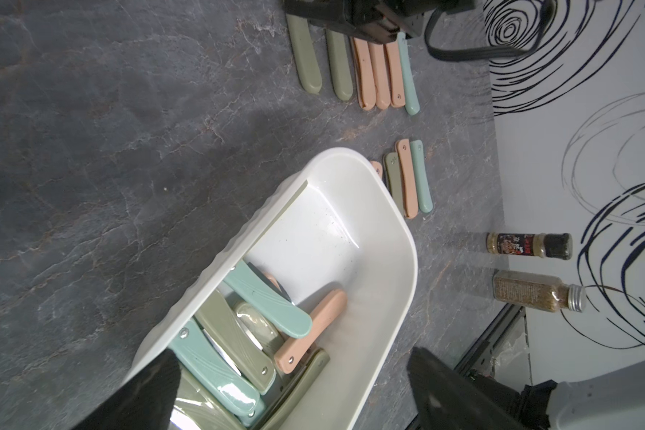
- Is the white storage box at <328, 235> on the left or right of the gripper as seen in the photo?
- Right.
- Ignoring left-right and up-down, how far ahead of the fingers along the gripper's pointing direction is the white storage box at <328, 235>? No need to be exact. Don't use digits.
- Seventeen centimetres.
